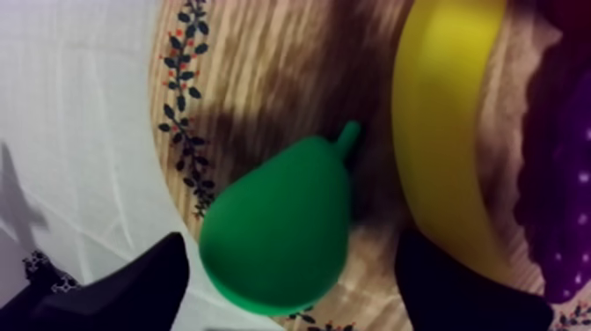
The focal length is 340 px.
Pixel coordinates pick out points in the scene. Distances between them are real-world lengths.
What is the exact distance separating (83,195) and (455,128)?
0.903 feet

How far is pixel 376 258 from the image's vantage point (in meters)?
0.179

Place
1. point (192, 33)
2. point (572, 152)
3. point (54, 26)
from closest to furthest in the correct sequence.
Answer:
point (572, 152) → point (192, 33) → point (54, 26)

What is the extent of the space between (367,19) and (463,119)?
0.197 ft

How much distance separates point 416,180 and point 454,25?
5.6 cm

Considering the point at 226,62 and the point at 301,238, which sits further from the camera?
the point at 226,62

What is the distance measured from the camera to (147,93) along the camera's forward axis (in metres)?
0.184

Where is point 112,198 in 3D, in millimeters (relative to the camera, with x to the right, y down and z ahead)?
(-147, 24, 230)

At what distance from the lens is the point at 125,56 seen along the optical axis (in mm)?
179

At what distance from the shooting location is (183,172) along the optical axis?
183 mm

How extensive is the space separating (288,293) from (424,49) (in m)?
0.103

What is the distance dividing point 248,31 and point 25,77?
0.231 m

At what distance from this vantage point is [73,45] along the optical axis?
0.188 meters

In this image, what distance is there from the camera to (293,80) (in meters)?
0.153

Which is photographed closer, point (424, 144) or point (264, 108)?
point (424, 144)

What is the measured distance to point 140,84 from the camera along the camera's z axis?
183 mm

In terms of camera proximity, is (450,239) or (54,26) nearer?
(450,239)

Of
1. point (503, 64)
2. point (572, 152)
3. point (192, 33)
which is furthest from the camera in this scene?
point (192, 33)

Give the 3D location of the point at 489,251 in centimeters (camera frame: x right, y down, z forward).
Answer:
(8.0, 3.7, 13.0)

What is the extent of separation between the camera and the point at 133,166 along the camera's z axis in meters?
0.209

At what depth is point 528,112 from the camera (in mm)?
125

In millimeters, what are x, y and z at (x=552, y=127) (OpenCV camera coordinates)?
(93, -15, 104)

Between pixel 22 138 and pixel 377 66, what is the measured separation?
327mm
